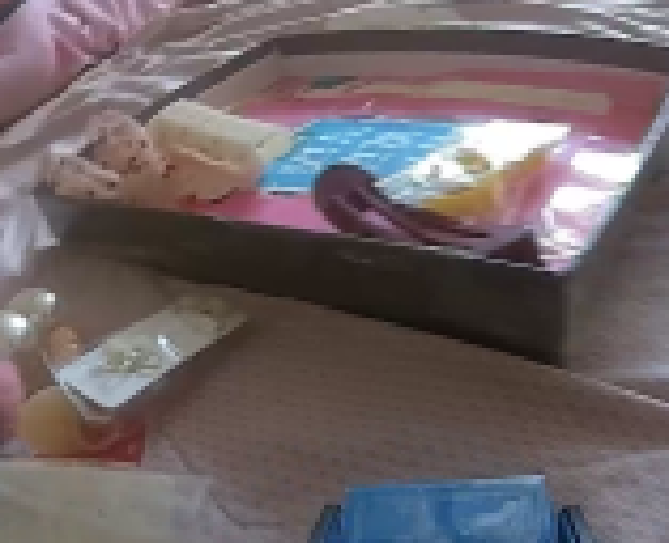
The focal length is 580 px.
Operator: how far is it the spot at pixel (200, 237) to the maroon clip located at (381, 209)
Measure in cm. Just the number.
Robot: 7.0
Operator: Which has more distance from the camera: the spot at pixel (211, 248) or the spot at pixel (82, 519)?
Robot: spot at pixel (211, 248)
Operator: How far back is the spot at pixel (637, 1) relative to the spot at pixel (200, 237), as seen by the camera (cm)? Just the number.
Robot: 25.4
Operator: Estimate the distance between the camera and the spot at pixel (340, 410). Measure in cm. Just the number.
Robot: 15.9
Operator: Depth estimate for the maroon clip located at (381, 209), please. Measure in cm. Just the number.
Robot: 22.4
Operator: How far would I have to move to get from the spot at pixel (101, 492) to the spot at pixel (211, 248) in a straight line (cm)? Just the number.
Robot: 10.0
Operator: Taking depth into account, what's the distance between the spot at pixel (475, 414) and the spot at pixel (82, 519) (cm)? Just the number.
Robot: 11.0
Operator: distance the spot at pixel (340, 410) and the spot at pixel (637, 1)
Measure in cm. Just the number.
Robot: 52.3
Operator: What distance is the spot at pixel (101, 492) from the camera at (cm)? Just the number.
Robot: 13.6
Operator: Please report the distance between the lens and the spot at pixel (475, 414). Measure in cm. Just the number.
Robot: 14.4
